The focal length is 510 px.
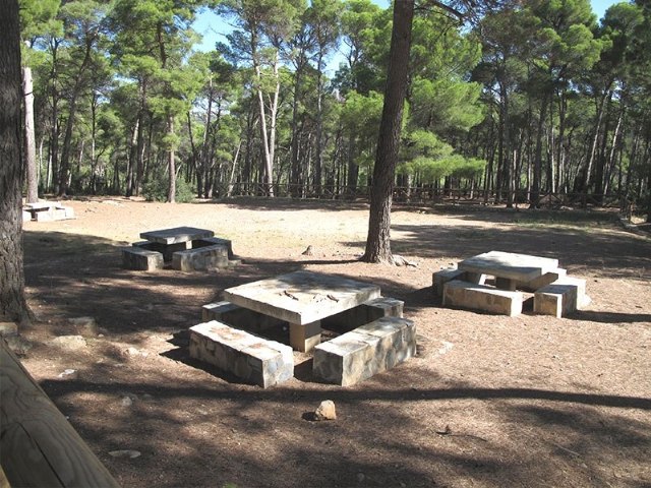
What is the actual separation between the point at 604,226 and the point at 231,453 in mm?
16195

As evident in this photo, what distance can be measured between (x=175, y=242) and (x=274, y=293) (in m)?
4.04

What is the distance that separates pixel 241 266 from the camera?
8.31 metres

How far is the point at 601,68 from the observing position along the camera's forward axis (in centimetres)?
2436

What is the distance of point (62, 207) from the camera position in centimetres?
1502

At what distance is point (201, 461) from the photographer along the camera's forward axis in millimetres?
2723

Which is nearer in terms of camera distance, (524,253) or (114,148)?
(524,253)

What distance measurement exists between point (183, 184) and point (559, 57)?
1809 centimetres

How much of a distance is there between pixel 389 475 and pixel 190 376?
188 centimetres

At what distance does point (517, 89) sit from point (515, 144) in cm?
951

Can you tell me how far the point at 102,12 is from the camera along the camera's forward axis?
2195 centimetres

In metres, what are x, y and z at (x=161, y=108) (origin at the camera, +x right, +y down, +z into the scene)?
(-6.87, -5.68, 21.25)

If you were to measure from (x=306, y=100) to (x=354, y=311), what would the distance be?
3175 centimetres

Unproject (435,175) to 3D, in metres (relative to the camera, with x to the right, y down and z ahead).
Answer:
(4.63, -2.88, 21.31)

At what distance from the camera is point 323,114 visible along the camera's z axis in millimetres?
33531

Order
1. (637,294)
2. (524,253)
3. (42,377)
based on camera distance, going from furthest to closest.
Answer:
(524,253) > (637,294) > (42,377)

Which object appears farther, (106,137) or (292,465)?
(106,137)

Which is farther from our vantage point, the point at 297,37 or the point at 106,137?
the point at 106,137

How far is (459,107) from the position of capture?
71.7ft

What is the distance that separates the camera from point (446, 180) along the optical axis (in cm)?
3266

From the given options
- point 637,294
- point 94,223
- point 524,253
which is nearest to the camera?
point 637,294

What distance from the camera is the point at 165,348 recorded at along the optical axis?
457 centimetres

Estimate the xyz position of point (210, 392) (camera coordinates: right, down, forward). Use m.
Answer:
(-0.84, 1.08, 3.68)
